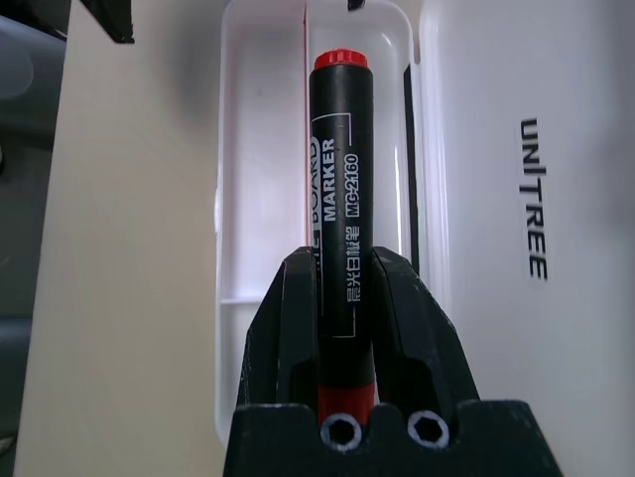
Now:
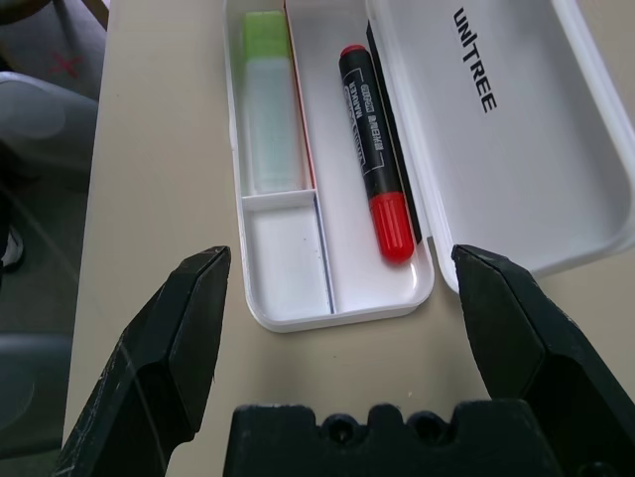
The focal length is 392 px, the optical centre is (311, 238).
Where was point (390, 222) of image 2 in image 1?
hidden
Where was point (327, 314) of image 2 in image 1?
hidden
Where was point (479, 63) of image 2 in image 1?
[539, 209]
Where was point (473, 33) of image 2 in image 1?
[542, 165]
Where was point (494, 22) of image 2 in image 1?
[574, 171]
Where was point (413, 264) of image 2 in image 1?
hidden
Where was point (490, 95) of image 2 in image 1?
[542, 260]
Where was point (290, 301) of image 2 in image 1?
hidden
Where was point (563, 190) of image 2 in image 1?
[603, 451]
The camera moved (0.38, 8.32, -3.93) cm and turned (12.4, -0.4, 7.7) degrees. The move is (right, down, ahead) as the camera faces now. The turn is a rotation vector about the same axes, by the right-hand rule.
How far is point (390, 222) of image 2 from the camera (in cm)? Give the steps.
In image 1: hidden, so can't triangulate
Estimated depth ~ 18.9 cm
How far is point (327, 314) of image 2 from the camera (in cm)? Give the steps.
In image 1: hidden, so can't triangulate
Estimated depth ~ 17.5 cm
